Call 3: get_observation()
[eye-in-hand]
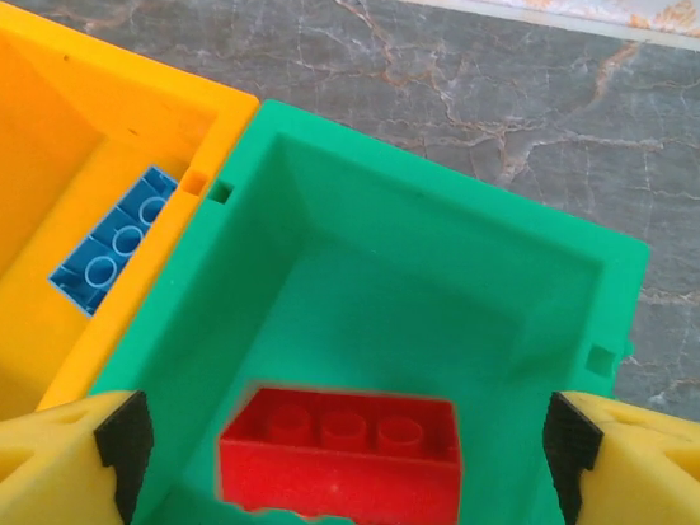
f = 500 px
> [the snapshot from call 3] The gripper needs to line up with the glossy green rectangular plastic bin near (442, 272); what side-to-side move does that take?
Approximately 36mm right.
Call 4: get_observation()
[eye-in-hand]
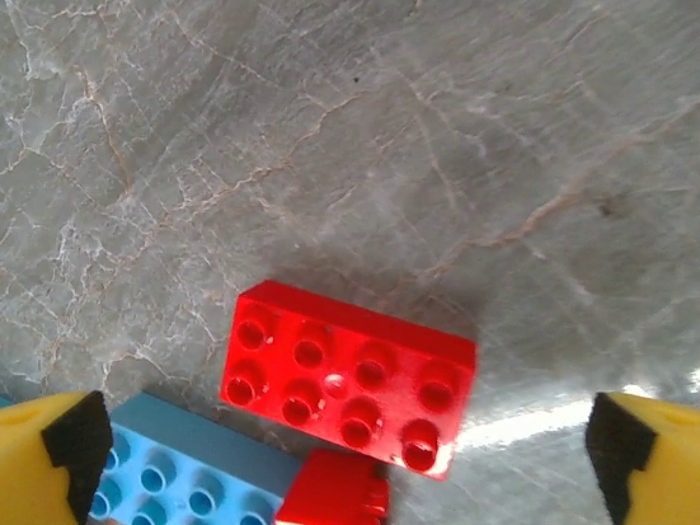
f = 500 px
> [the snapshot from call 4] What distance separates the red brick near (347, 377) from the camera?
The depth is 126mm.
